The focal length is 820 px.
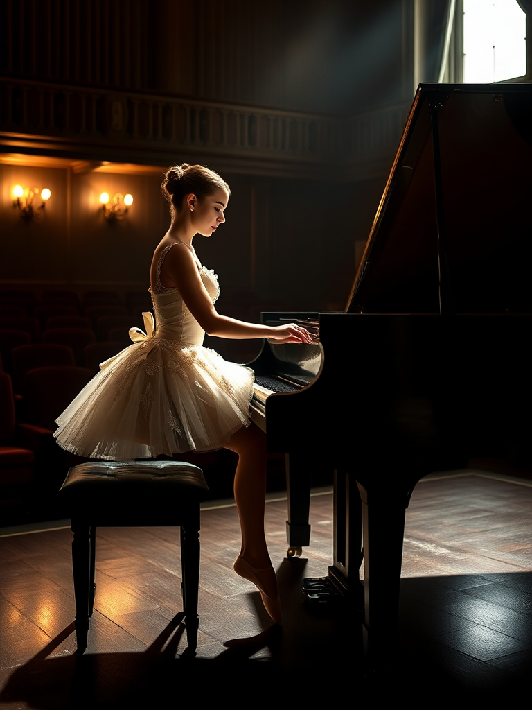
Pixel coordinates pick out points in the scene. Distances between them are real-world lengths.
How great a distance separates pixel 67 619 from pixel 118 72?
1006 cm

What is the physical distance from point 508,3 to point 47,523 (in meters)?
8.30

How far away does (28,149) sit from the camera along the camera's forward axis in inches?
390

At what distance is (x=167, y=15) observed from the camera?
38.3 feet

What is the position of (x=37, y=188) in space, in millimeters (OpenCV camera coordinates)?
(-3110, -2270, 11109)

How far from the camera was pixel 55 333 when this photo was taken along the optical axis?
663cm

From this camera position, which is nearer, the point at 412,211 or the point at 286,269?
the point at 412,211

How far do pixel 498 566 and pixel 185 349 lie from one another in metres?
1.73

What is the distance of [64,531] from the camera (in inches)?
159

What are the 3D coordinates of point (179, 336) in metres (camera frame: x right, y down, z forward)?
(-0.29, -0.06, 2.79)

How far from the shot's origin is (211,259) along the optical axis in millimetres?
12312

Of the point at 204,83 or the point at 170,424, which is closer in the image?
the point at 170,424

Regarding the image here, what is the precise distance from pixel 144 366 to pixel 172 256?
371 mm

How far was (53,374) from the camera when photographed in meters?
4.64

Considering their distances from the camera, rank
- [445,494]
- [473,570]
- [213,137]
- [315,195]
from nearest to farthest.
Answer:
[473,570] < [445,494] < [213,137] < [315,195]

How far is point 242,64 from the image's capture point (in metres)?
12.2

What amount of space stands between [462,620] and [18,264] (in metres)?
9.36

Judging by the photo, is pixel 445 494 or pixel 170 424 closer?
pixel 170 424

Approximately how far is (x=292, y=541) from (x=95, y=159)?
7690mm

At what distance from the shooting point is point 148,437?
2602 millimetres

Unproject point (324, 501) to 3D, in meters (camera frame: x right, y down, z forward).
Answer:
(0.34, 0.85, 4.74)

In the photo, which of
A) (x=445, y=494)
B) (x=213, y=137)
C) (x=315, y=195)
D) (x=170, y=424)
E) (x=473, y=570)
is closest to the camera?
(x=170, y=424)

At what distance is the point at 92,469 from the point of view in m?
2.68
